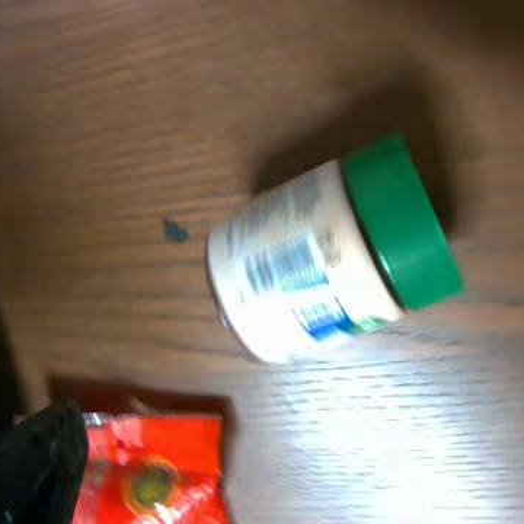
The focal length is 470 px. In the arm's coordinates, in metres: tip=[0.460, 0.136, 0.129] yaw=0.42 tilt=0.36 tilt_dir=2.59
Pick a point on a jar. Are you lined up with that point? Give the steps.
Jar: at (332, 259)
Going straight down, the gripper lands at: (357, 331)
Gap right in the image ≈ -0.008 m
Gap up in the image ≈ 0.027 m
Image right, in the arm's axes = (cos(yaw), sin(yaw)) = (cos(0.42), sin(0.42)) = (0.913, 0.408)
Image up, in the arm's axes = (-sin(yaw), cos(yaw)) = (-0.408, 0.913)
Move = gap right · image right + gap up · image up = -0.008 · (0.913, 0.408) + 0.027 · (-0.408, 0.913) = (-0.018, 0.021) m
New position = tip + move = (0.460, 0.136) + (-0.018, 0.021) = (0.442, 0.157) m
Length of the move = √((-0.018)² + 0.021²) = 0.028 m
Lined up (within 0.02 m)? 0.028 ≥ 0.02, so no
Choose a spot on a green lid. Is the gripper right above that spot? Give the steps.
Green lid: at (393, 208)
Going straight down, the gripper lands at: (357, 331)
Gap right in the image ≈ 0.012 m
Gap up in the image ≈ 0.043 m
Image right, in the arm's axes = (cos(yaw), sin(yaw)) = (cos(0.42), sin(0.42)) = (0.913, 0.408)
Image up, in the arm's axes = (-sin(yaw), cos(yaw)) = (-0.408, 0.913)
Move = gap right · image right + gap up · image up = 0.012 · (0.913, 0.408) + 0.043 · (-0.408, 0.913) = (-0.007, 0.044) m
New position = tip + move = (0.460, 0.136) + (-0.007, 0.044) = (0.453, 0.180) m
Length of the move = √((-0.007)² + 0.044²) = 0.045 m
Lined up (within 0.02 m)? 0.045 ≥ 0.02, so no
